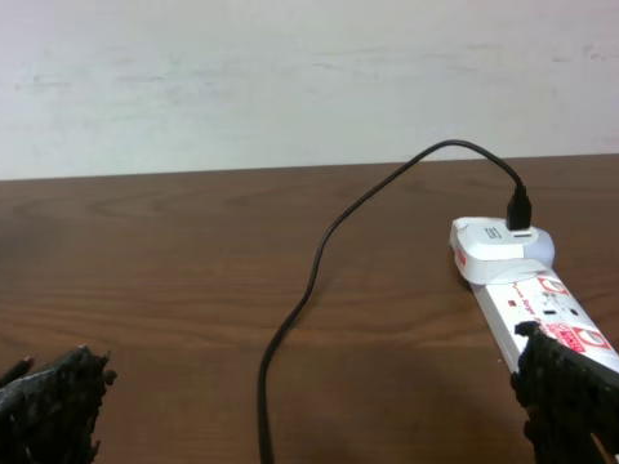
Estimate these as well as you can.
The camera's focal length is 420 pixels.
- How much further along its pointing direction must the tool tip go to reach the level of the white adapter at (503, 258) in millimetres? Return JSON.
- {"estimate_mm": 211}
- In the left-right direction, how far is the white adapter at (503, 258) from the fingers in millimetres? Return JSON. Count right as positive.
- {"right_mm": 156}
